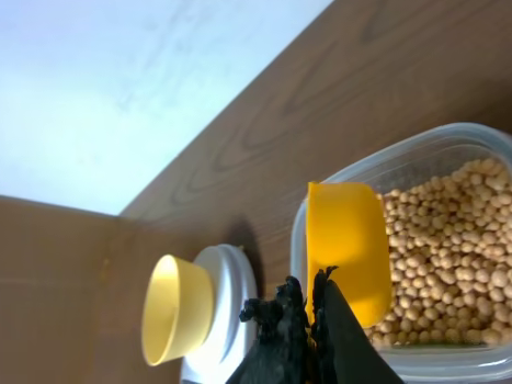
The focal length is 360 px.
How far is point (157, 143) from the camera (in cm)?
72.7
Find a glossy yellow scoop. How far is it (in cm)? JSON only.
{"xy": [346, 236], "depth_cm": 12.6}
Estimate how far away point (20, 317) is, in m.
0.910
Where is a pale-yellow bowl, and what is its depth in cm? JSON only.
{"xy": [188, 302], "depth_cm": 37.1}
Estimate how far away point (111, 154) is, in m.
0.764
